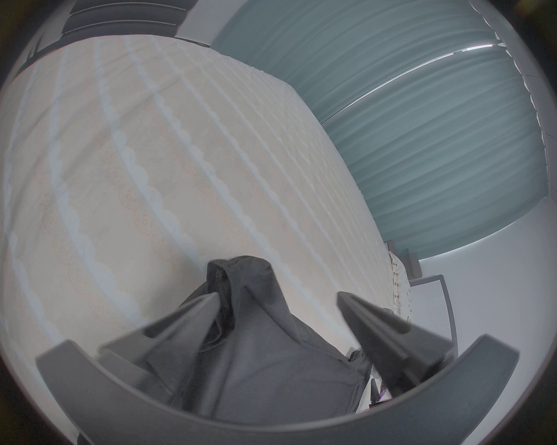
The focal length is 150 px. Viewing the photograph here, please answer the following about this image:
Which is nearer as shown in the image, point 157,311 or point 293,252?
point 157,311

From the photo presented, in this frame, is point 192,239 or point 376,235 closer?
point 192,239

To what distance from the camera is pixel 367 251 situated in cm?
56.5

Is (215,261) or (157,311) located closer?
(157,311)

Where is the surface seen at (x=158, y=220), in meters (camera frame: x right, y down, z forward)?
(-0.111, -0.002, 0.116)

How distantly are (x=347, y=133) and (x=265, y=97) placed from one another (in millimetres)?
960

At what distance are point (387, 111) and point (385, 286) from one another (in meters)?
1.224

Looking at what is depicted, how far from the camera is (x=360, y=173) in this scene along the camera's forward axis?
117.5 centimetres

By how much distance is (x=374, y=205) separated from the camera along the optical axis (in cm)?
125.5

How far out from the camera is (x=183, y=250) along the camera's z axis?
0.125 meters

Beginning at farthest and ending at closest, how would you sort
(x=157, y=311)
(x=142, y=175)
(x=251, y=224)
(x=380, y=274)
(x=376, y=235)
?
(x=376, y=235), (x=380, y=274), (x=251, y=224), (x=142, y=175), (x=157, y=311)

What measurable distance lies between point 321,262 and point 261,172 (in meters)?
0.199

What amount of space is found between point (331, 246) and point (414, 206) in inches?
53.04

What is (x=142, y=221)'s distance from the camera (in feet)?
0.346

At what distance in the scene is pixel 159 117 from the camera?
0.138 metres

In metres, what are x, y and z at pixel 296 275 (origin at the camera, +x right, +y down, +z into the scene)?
(0.028, 0.081, 0.220)

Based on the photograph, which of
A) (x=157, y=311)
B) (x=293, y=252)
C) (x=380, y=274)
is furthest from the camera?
(x=380, y=274)

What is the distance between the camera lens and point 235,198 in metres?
0.190

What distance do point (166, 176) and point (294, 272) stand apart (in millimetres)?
207

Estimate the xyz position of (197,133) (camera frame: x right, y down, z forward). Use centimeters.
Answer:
(-11.3, -12.4, 17.6)

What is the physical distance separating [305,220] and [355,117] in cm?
119.6

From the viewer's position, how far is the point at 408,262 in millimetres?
1230

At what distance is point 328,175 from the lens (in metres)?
0.513
